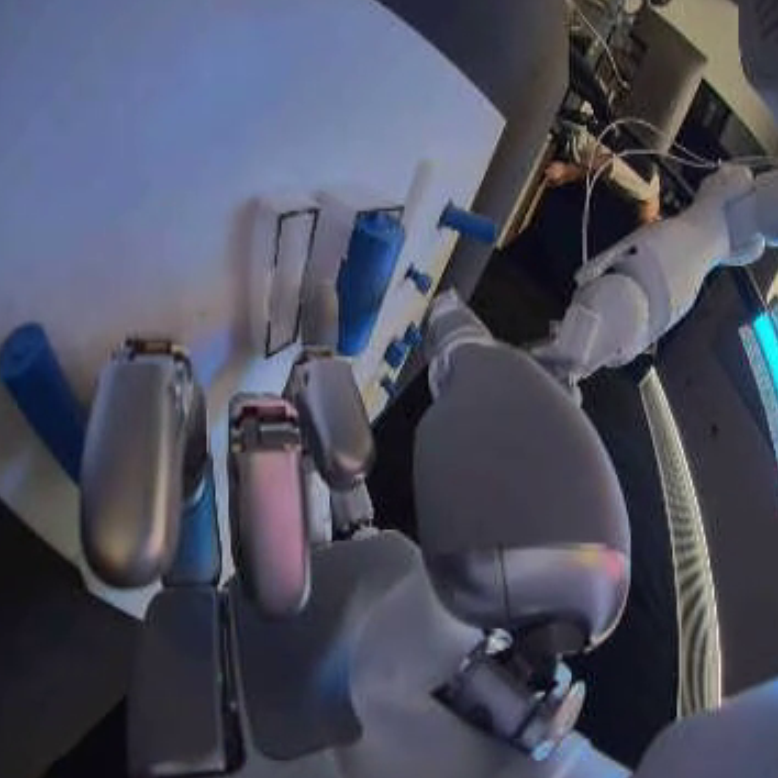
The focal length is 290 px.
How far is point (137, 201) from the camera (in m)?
0.055
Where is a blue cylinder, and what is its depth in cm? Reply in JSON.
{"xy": [370, 278], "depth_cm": 12.7}
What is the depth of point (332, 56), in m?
0.076
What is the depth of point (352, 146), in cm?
10.9
